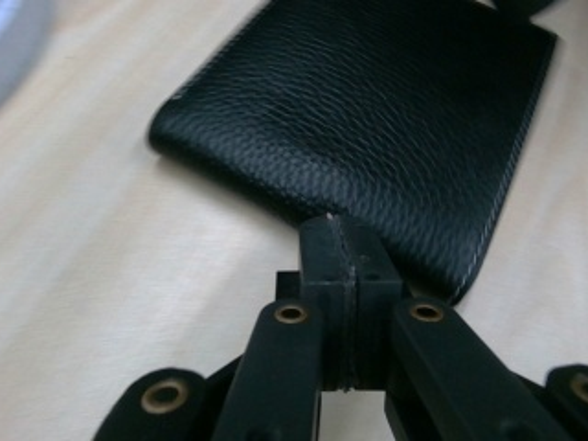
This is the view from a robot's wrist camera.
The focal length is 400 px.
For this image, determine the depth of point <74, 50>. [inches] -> about 5.6 inches
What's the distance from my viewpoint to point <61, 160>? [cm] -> about 12.5 centimeters
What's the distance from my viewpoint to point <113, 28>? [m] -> about 0.148 meters
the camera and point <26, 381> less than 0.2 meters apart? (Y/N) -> Y
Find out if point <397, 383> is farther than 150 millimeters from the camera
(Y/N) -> N
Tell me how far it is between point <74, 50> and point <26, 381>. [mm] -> about 110 millimeters
